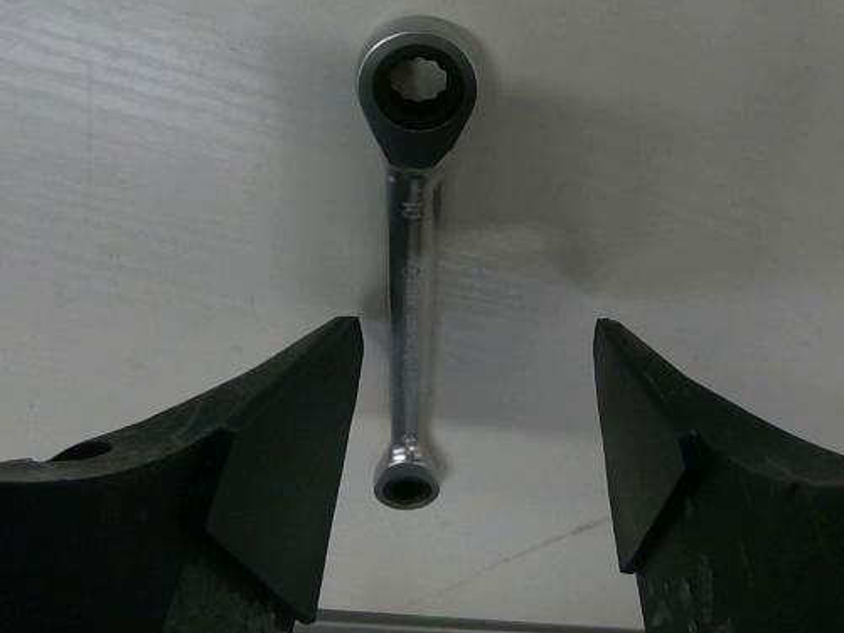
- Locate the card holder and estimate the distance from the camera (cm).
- I'd need a view that shows the card holder, and this one doesn't.
